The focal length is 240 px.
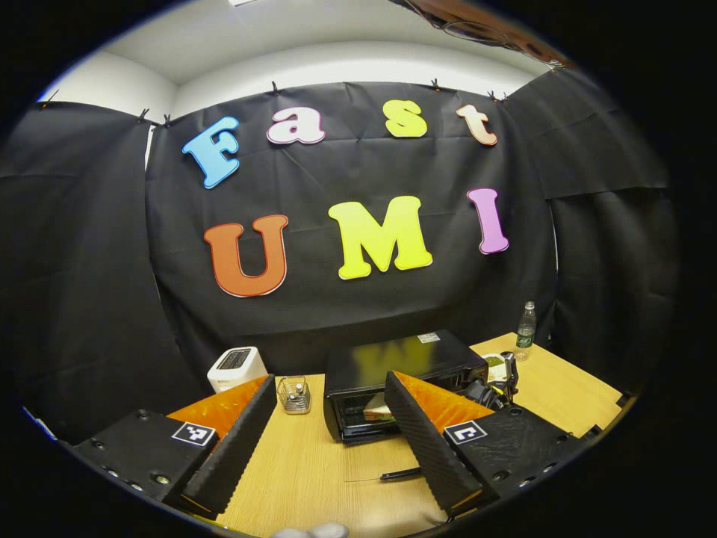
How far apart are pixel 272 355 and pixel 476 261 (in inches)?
30.44

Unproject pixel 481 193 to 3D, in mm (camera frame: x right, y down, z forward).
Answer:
(458, -314, 753)

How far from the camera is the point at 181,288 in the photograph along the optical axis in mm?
614

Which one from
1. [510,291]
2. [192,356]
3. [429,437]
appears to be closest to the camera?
[429,437]

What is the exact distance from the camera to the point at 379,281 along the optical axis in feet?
2.407

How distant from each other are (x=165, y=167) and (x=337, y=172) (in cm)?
66.7

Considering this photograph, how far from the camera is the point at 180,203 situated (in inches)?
24.55

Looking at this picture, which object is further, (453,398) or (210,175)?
(210,175)

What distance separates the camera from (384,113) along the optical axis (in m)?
0.734

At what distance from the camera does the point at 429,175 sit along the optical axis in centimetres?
77.1

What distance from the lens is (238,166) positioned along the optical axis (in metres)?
0.680

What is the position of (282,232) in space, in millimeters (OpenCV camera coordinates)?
(-232, -131, 702)

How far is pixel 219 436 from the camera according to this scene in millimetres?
59

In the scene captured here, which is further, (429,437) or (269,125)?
(269,125)

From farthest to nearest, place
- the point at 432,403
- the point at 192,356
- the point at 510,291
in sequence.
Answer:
1. the point at 510,291
2. the point at 192,356
3. the point at 432,403

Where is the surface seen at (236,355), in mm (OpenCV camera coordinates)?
(-328, 269, 548)

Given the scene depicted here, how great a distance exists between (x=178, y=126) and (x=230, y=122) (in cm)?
26.8

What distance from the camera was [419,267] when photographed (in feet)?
2.483

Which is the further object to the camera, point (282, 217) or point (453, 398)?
point (282, 217)

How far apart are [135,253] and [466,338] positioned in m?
1.193

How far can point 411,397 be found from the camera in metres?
0.106

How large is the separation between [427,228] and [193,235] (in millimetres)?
786

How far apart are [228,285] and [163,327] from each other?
0.975 feet
